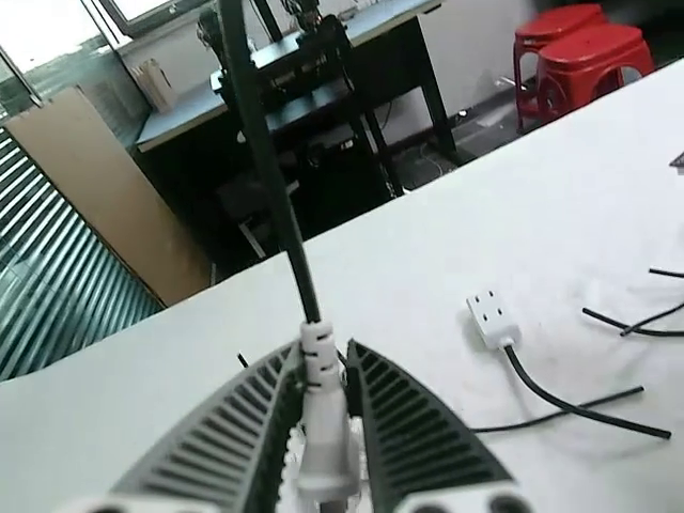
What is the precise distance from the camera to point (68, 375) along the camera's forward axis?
0.580 meters

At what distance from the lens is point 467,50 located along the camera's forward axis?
6.757 ft

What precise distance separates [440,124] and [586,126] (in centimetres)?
142.7

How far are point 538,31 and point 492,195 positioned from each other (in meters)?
1.495

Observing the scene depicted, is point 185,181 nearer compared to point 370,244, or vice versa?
point 370,244

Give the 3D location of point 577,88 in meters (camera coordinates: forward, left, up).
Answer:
(1.461, -0.709, 0.513)

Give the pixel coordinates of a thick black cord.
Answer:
[268, 150]

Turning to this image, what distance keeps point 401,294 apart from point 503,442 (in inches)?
6.91

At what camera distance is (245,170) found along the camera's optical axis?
173.7 cm

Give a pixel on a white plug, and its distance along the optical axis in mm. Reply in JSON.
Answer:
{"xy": [323, 433], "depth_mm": 116}

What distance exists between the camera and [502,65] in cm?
212.2

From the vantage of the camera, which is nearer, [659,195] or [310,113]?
[659,195]

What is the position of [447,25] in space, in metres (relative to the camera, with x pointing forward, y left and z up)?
(1.991, -0.431, 0.959)

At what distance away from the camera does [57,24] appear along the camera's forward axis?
1.569 m

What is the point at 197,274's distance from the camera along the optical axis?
1.536 metres

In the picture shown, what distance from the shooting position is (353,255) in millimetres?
533

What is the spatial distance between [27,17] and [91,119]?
0.489 meters

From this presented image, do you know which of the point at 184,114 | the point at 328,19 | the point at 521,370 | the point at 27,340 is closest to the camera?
the point at 521,370

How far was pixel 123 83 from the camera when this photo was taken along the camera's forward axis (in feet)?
5.688
